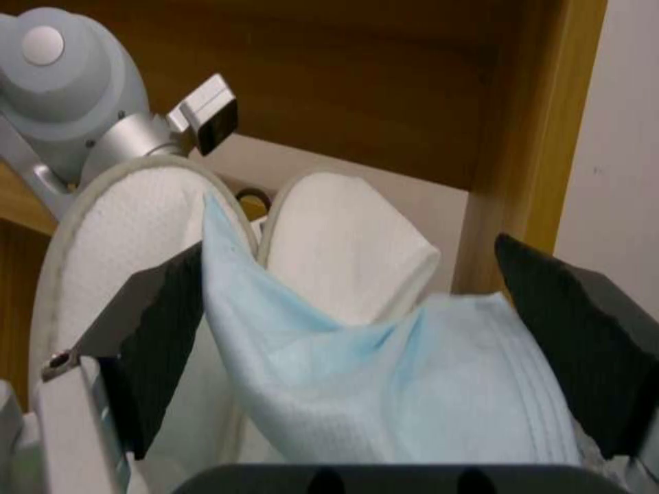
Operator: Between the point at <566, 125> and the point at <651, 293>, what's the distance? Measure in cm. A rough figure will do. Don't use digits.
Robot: Seventy-nine centimetres
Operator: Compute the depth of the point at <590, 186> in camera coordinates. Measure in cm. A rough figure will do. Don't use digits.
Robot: Eighty centimetres
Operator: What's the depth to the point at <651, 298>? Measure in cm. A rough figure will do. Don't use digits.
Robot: Seventy-eight centimetres
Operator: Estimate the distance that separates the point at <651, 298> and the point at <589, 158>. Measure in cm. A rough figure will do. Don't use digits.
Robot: Twenty-nine centimetres
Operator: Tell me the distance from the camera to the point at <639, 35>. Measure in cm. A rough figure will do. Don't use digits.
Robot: Seventy-five centimetres
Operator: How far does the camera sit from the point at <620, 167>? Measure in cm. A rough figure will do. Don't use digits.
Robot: Seventy-eight centimetres
